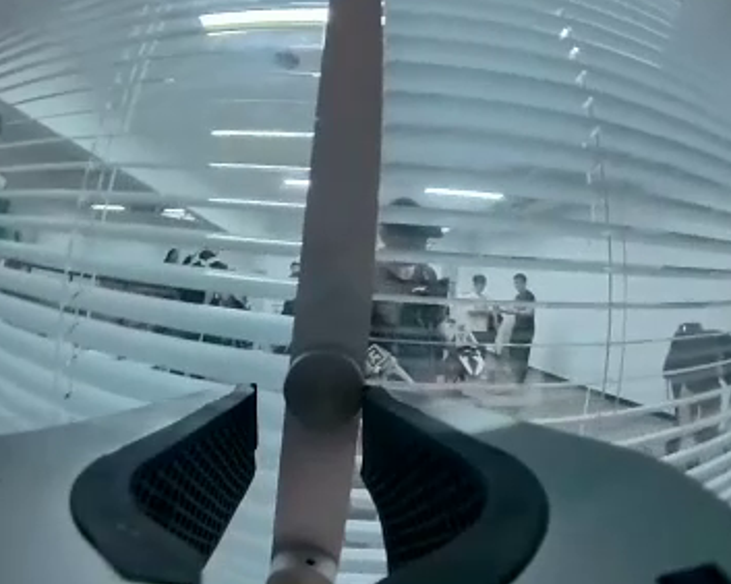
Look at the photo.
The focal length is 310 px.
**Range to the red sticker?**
There isn't a red sticker in this view.

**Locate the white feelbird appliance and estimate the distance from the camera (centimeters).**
I can't see the white feelbird appliance here.

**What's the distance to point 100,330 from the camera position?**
around 13.5 cm

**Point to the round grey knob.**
326,386

